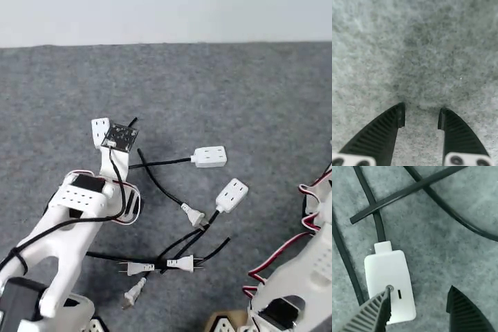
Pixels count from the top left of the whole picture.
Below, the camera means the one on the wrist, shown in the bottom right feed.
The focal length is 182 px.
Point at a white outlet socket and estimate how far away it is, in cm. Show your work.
Location: (387, 274)
Edges: (381, 242), (396, 322)
Apparent span = √((396 - 381)² + (322 - 242)²) = 81 px
Real span ≈ 6.1 cm
Depth = focal length × real span / apparent span = 182 × 6.1 / 81 = 13.7 cm
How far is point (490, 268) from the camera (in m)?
0.144
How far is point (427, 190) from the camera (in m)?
0.131
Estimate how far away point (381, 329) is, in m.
0.098
